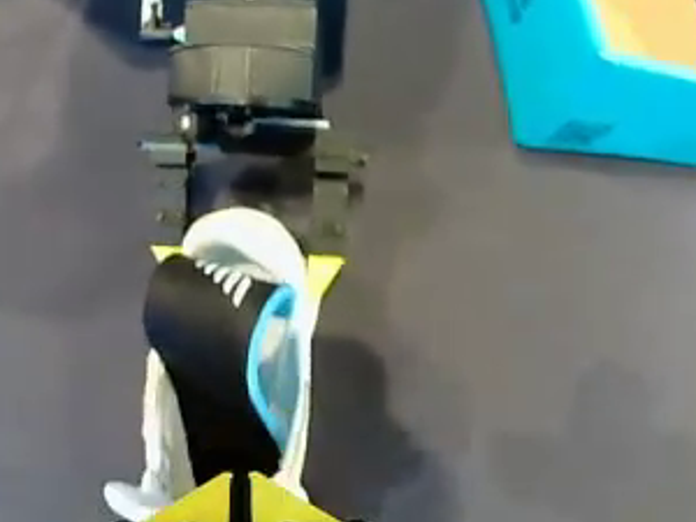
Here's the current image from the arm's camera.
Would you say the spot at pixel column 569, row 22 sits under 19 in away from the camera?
yes

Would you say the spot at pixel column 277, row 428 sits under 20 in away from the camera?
yes

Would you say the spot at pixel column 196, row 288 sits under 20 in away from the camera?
yes

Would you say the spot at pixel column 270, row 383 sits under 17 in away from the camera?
yes

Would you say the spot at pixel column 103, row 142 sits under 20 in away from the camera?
yes

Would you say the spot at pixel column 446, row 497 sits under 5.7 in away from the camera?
no

